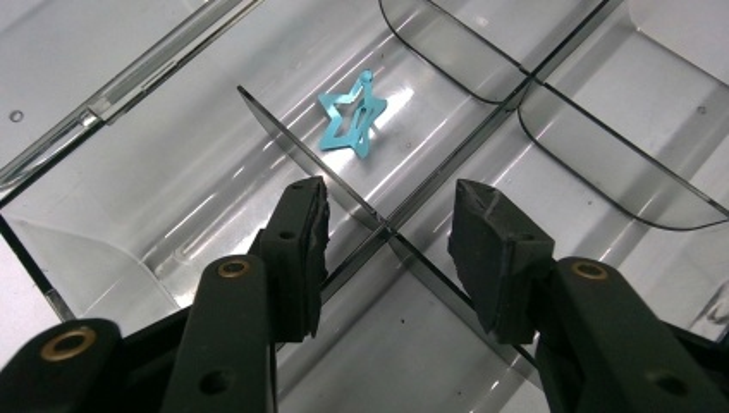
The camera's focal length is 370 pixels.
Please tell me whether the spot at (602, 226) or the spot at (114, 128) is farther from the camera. The spot at (114, 128) lies farther out.
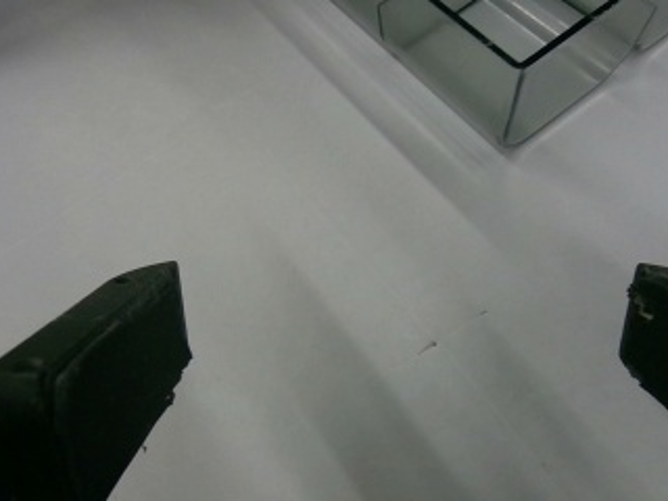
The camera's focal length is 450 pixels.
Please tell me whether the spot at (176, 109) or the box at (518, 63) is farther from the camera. The spot at (176, 109) lies farther out.
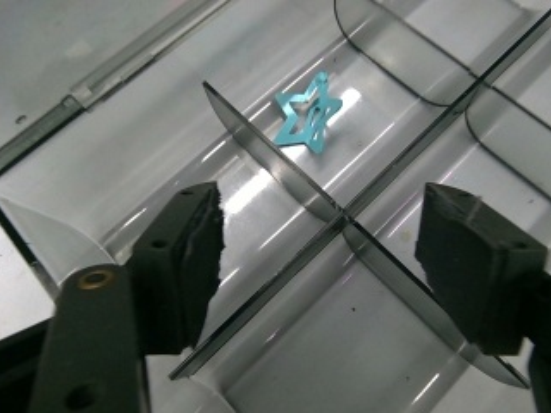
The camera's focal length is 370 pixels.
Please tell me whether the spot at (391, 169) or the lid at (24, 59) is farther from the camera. The lid at (24, 59) lies farther out.
